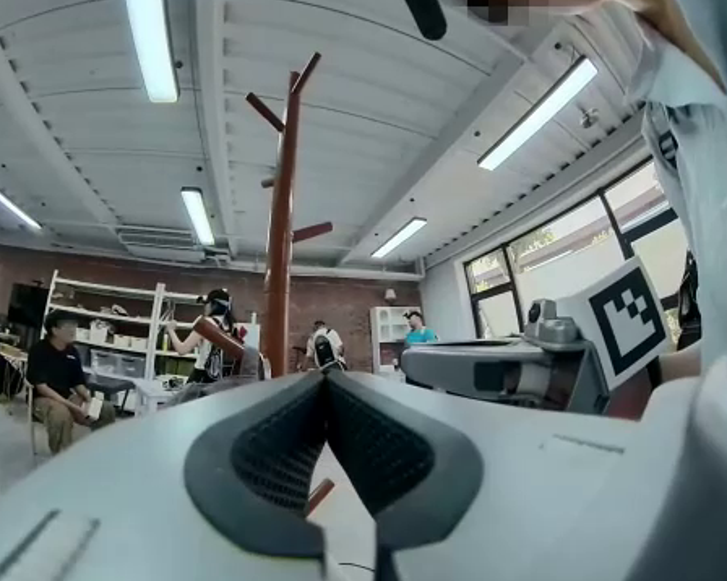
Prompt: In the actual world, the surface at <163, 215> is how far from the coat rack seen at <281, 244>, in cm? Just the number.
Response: 364.0

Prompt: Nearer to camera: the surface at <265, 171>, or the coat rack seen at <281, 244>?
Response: coat rack seen at <281, 244>

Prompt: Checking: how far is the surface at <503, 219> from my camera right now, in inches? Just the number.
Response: 135.5

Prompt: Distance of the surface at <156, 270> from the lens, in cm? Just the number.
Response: 330.8

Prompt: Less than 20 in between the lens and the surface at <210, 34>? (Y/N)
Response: N

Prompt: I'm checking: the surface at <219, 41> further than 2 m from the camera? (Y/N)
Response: N

